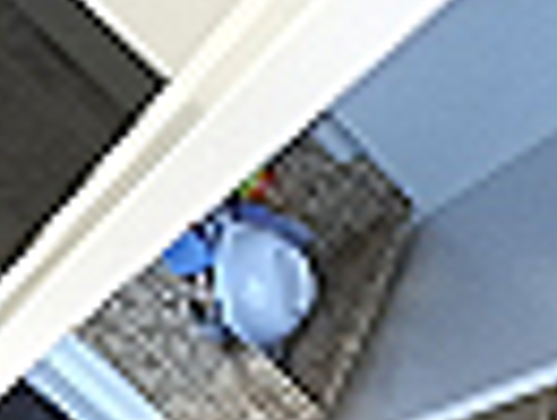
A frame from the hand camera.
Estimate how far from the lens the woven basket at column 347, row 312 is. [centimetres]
99.3 centimetres.
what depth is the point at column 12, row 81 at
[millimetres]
1146 millimetres.
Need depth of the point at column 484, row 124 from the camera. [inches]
41.1 inches.
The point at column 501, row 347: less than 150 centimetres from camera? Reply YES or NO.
YES.
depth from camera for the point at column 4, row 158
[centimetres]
106.5 centimetres.
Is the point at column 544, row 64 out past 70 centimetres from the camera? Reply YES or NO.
YES.
